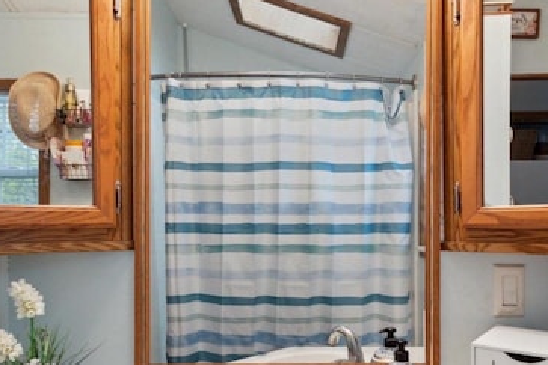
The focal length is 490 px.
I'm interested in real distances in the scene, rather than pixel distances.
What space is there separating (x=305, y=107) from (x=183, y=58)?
0.34 metres

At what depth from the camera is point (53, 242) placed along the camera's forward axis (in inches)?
43.2

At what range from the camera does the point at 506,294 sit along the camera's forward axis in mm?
1221

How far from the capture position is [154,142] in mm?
1269

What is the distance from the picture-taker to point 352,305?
1239mm

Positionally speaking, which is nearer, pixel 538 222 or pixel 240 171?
pixel 538 222

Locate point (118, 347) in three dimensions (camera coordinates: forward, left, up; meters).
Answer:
(1.24, 0.41, -0.43)

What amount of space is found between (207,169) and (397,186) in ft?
1.61

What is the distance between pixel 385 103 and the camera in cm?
130

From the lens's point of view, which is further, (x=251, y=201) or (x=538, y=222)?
(x=251, y=201)

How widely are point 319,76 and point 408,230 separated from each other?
454mm

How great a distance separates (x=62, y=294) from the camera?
1.25m

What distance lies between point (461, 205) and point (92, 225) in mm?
867

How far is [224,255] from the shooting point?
1.26m

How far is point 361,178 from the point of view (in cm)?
127

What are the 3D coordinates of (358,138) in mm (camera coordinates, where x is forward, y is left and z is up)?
(1283, -217, 110)

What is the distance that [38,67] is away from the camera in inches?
44.5

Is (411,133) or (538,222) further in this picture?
(411,133)

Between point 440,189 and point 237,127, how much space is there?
535 millimetres

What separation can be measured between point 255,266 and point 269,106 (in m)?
0.42

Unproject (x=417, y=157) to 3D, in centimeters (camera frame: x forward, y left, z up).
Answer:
(126, -36, 6)
